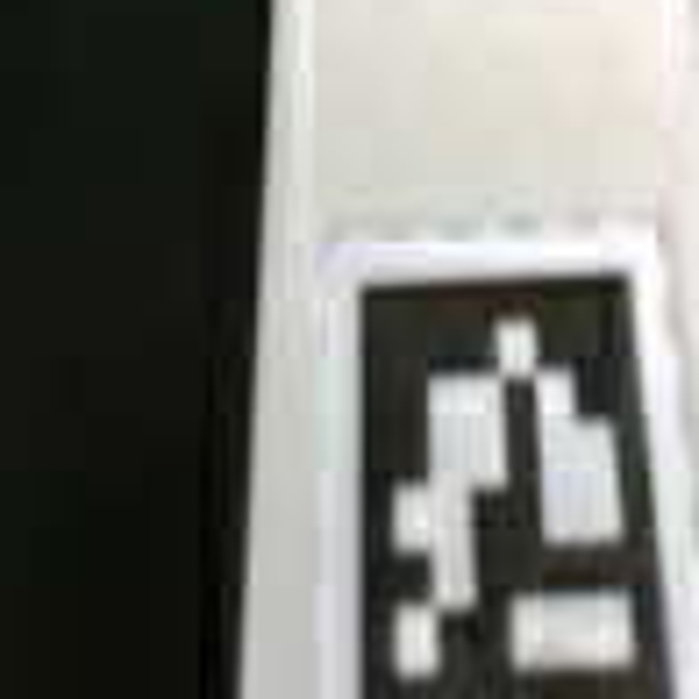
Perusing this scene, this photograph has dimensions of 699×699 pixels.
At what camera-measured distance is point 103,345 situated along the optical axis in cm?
13.1

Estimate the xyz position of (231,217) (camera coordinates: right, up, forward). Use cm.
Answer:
(-1.4, 0.9, 13.6)

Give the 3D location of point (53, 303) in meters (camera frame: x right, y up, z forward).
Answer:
(-0.034, 0.003, 0.134)

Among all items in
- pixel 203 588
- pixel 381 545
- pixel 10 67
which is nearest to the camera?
pixel 381 545

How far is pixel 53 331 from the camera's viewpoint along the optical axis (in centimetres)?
13.3

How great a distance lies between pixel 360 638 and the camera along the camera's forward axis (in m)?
0.07

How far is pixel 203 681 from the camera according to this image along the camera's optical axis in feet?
0.39

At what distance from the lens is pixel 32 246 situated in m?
0.14

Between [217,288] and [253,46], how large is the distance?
0.072 ft

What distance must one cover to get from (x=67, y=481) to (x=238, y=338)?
0.02m

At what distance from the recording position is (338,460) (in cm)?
7.2

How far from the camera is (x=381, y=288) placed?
0.246 ft

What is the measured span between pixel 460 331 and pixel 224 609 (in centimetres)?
5.3

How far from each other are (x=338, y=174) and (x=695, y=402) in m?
0.03

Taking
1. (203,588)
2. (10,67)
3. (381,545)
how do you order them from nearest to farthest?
(381,545) < (203,588) < (10,67)

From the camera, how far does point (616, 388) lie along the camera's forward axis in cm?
7.2

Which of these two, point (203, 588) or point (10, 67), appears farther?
point (10, 67)

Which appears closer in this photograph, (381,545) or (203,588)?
(381,545)

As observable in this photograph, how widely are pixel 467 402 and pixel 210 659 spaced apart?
0.05 meters

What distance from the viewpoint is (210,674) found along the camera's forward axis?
11.8 centimetres

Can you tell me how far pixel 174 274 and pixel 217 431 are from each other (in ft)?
0.04

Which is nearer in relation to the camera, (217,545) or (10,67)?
(217,545)

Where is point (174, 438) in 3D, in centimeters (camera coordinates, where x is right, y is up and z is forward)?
(-1.9, -0.5, 12.7)
